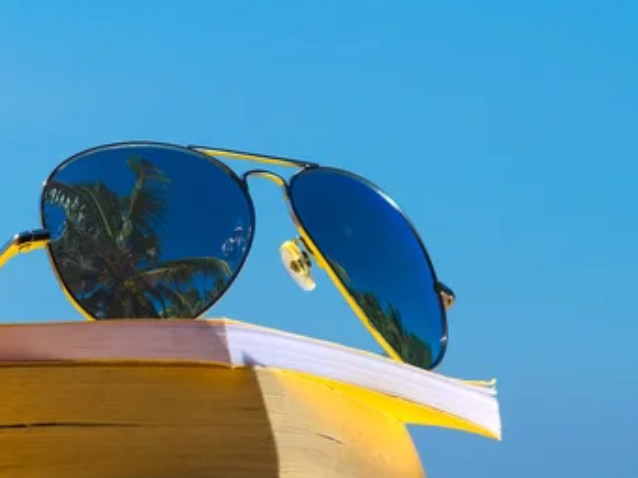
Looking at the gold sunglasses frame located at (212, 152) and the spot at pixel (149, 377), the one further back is the gold sunglasses frame located at (212, 152).
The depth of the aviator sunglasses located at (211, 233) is 30.3 inches.
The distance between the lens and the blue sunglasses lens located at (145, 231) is 29.4 inches.
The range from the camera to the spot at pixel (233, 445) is 25.9 inches.
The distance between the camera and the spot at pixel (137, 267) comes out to 29.3 inches.
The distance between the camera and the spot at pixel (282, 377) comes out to 26.3 inches.
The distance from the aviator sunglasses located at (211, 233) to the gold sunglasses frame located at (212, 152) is 1.4 inches.
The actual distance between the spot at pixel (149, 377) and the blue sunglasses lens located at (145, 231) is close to 3.9 inches.
